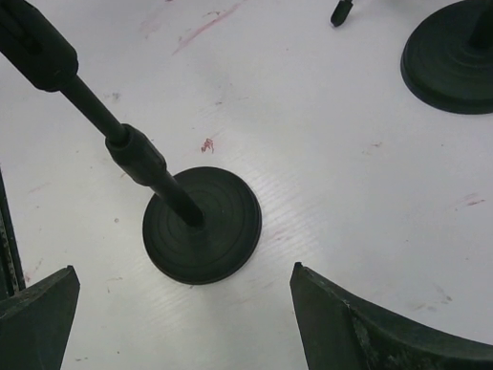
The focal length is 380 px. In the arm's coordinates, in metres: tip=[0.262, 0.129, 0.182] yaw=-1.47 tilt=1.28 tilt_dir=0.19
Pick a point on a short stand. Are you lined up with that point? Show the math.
Short stand: at (452, 54)
Where the gripper would land, going straight down: (256, 328)
Error right in the picture: about 0.184 m
Error up in the picture: about 0.209 m
Picture right, in the arm's axes = (cos(yaw), sin(yaw)) = (cos(-1.47), sin(-1.47)) = (0.101, -0.995)
Picture up, in the arm's axes = (-sin(yaw), cos(yaw)) = (0.995, 0.101)
Move = error right * picture right + error up * picture up = 0.184 * (0.101, -0.995) + 0.209 * (0.995, 0.101) = (0.227, -0.162) m
Target = tip + move = (0.262, 0.129) + (0.227, -0.162) = (0.489, -0.033) m
Distance to move = sqrt(0.227^2 + (-0.162)^2) = 0.279 m
Lined up (within 0.02 m)? 0.279 >= 0.02, so no
